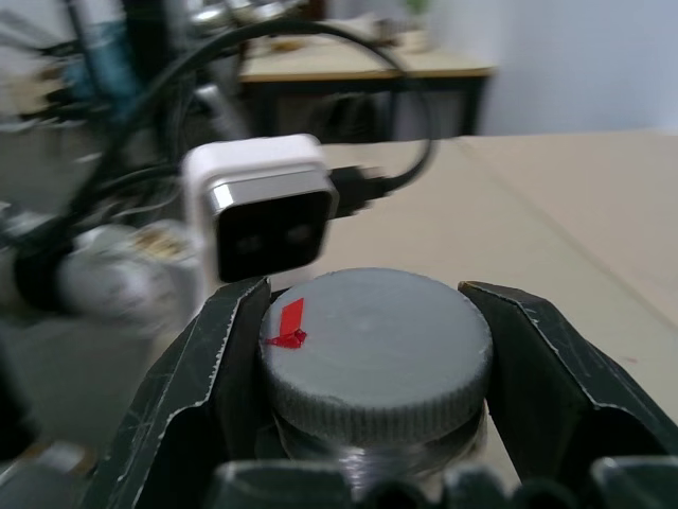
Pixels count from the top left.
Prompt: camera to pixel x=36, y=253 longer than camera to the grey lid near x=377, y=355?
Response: yes

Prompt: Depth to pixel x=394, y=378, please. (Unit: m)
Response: roughly 0.071m

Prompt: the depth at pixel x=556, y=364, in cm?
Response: roughly 6.3cm

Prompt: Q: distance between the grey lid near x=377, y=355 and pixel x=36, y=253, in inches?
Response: roughly 9.0in

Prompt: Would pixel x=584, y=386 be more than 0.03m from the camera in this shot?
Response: yes

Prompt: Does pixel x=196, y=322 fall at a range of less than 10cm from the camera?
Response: yes

